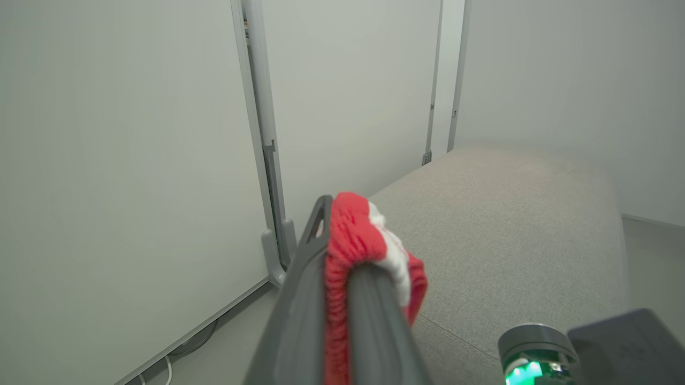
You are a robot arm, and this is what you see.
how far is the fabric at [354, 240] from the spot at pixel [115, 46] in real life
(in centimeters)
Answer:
about 57.9 cm
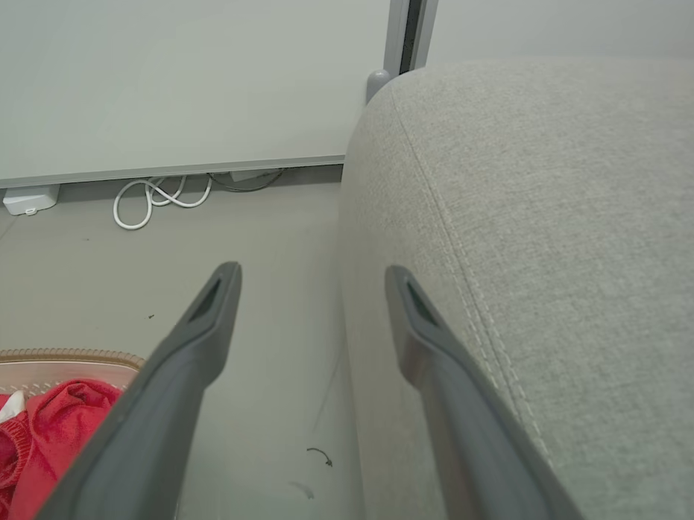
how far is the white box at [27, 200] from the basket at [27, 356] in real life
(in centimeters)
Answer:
about 53.3 cm
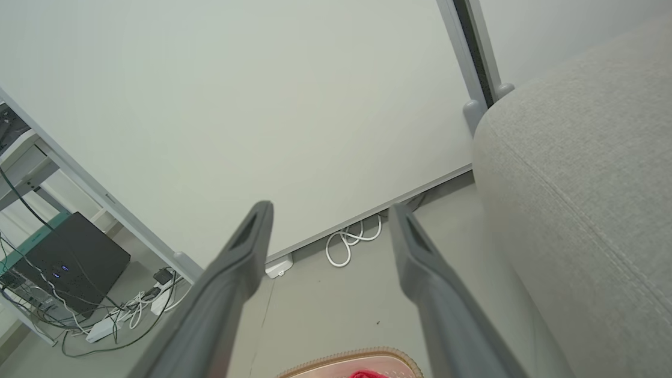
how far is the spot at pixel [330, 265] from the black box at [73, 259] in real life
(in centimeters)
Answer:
about 154.9 cm
